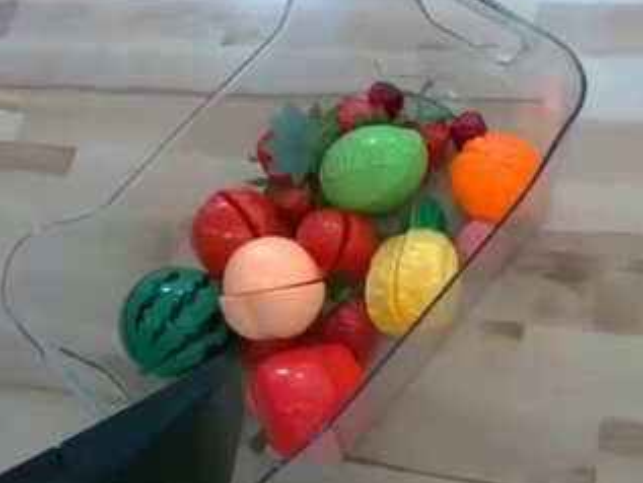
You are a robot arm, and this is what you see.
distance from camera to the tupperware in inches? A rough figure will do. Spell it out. Eighteen inches.
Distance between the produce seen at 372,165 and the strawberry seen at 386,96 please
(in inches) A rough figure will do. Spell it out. Three inches.
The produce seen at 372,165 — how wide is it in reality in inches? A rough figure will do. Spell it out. Two inches.
